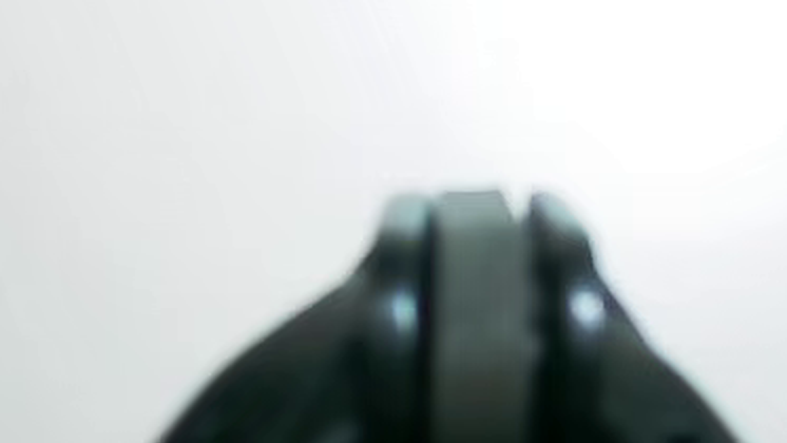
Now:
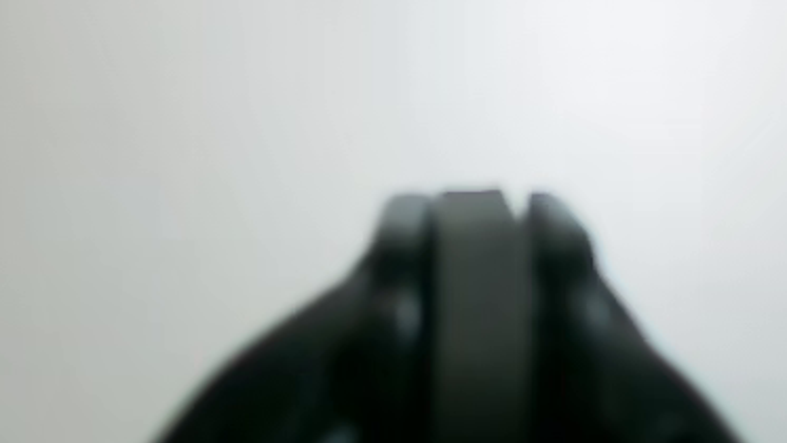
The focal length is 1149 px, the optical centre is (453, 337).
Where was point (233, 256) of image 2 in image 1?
[117, 322]
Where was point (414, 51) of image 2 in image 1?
[286, 58]
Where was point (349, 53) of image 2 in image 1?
[215, 76]
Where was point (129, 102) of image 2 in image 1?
out of view
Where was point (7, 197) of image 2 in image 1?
out of view
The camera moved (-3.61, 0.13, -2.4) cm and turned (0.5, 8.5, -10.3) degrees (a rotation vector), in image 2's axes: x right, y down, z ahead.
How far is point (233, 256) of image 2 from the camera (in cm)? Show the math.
Match in image 1: (117, 322)
Lens distortion: small
Without the rotation = (117, 322) rotated by (-0.5, -8.5, 10.3) degrees = (-69, 252)
Disparity in x = -69 - 233 = -302 px
Pixels from centre = -69 - 453 = -522 px
Depth = (focal length * move right - pixels from centre * move ahead) / disparity = (1149 * (-3.61) - (-522) * (-2.4)) / (-302) = (-4147.89 - 1252.8) / (-302) = -5400.69 / (-302) = 17.9 cm
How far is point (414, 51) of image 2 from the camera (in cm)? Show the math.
Match in image 1: (286, 58)
Lens distortion: small
Without the rotation = (286, 58) rotated by (-0.5, -8.5, 10.3) degrees = (162, 19)
Disparity in x = 162 - 414 = -252 px
Pixels from centre = 162 - 453 = -291 px
Depth = (focal length * move right - pixels from centre * move ahead) / disparity = (1149 * (-3.61) - (-291) * (-2.4)) / (-252) = (-4147.89 - 698.4) / (-252) = -4846.29 / (-252) = 19.2 cm
